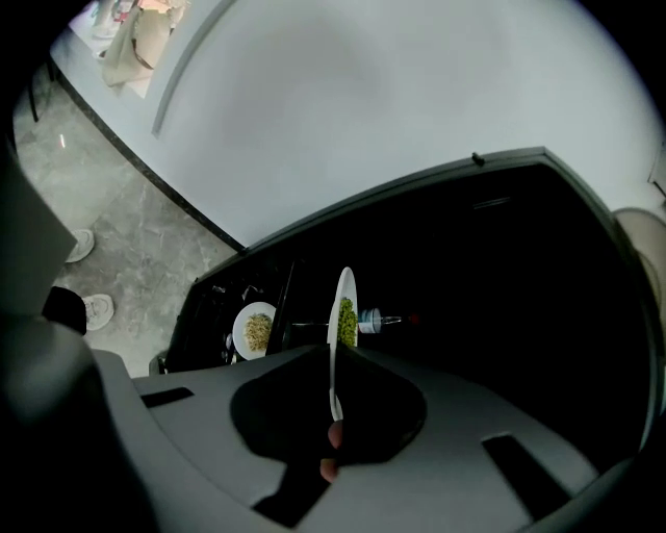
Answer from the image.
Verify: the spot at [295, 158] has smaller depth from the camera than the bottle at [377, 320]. No.
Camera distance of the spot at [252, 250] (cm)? 30.2 cm.
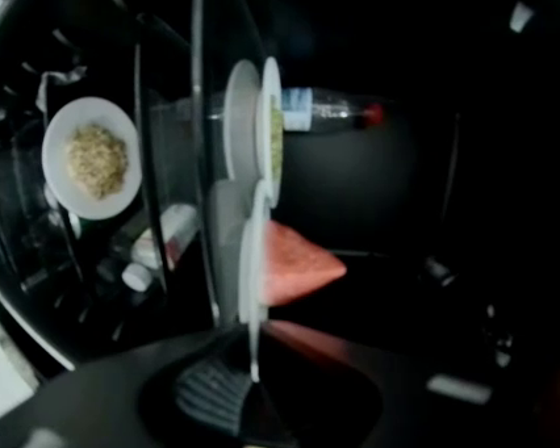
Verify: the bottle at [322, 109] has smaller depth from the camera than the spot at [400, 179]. Yes.
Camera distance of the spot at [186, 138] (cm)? 30.5 cm.
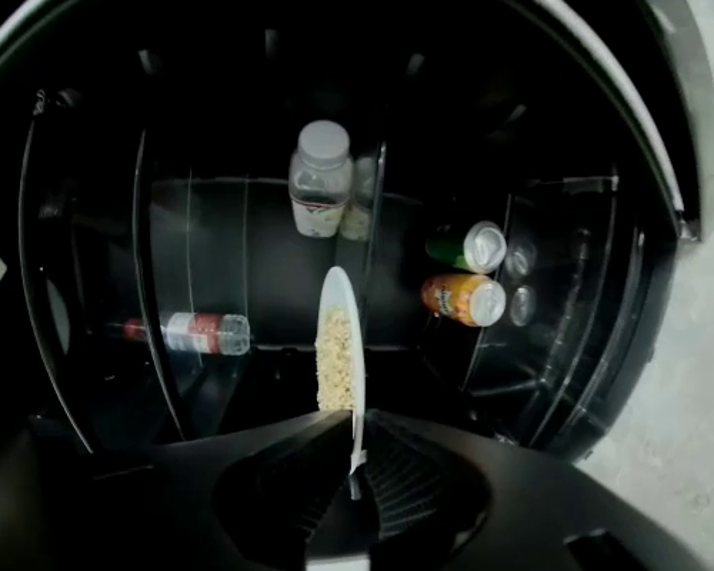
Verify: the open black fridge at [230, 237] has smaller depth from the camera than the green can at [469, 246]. No.
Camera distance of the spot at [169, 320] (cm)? 28.6 cm.
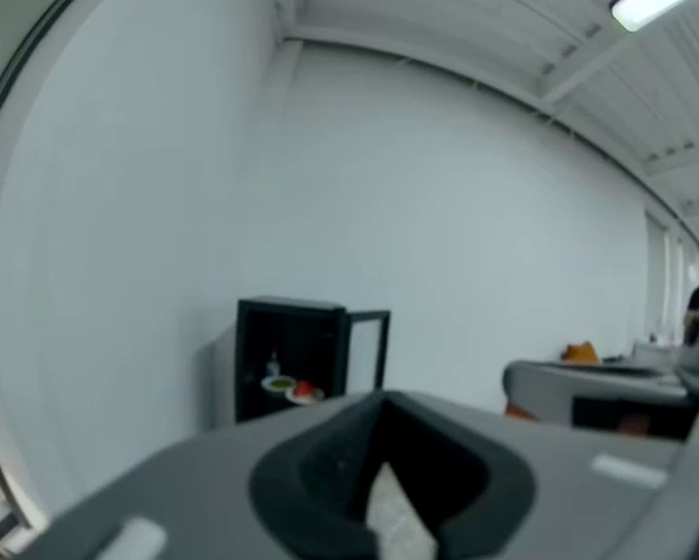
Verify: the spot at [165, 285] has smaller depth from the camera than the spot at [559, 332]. Yes.
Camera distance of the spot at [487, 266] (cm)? 133.3 cm.
